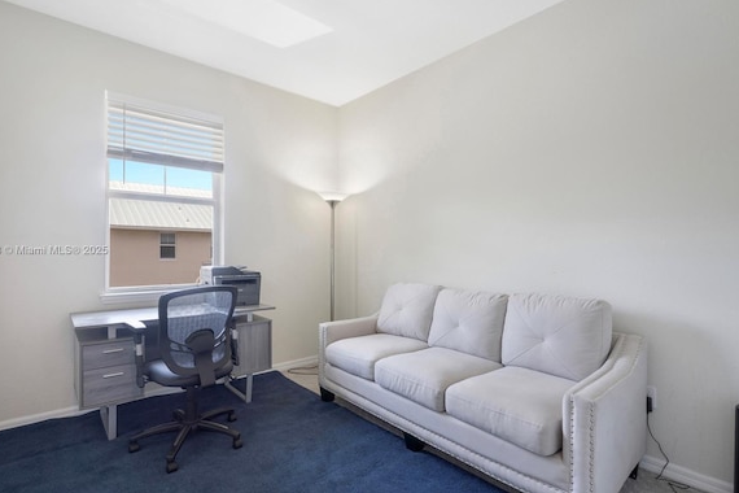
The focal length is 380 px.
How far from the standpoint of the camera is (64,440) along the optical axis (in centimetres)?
234

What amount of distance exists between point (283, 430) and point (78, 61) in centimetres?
310

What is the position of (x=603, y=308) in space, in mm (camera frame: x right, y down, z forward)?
(1332, 353, 2198)

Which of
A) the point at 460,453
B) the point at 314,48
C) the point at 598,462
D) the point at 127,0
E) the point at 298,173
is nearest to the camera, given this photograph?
the point at 598,462

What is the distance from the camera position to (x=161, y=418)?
2691 millimetres

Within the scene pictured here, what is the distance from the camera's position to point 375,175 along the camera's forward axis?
3983 millimetres

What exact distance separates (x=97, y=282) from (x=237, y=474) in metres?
1.85

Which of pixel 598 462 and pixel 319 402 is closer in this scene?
pixel 598 462

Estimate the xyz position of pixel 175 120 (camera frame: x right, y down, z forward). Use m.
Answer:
(-1.72, -1.11, 3.28)

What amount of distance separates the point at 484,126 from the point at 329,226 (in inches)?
80.2

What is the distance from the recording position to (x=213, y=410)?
8.57 feet

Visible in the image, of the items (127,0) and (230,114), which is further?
(230,114)

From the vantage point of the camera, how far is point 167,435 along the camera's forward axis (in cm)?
248

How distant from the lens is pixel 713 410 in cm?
203

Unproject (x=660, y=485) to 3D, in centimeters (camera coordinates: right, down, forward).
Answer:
(155, 128, 205)

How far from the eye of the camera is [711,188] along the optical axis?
2.05 m

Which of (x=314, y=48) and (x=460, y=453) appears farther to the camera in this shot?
(x=314, y=48)

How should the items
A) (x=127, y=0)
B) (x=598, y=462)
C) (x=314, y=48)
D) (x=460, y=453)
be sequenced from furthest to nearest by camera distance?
1. (x=314, y=48)
2. (x=127, y=0)
3. (x=460, y=453)
4. (x=598, y=462)

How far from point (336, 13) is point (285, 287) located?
253 cm

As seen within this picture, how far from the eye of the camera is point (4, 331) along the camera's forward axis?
247 centimetres

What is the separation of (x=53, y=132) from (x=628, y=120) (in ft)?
12.7

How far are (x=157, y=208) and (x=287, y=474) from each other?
94.3 inches

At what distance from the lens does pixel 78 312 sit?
274 centimetres
